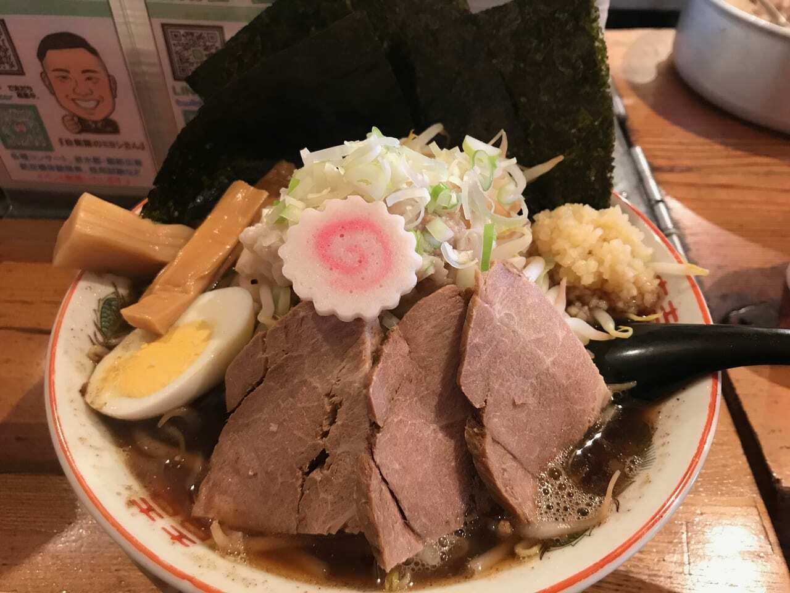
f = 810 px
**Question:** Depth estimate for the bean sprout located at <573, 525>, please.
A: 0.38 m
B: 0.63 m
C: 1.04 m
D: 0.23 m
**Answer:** D

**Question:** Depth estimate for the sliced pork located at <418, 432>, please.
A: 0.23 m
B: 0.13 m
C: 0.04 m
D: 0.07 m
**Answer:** A

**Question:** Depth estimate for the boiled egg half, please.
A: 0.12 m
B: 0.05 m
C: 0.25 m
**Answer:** C

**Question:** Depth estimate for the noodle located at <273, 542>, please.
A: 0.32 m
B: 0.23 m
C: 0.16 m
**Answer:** B

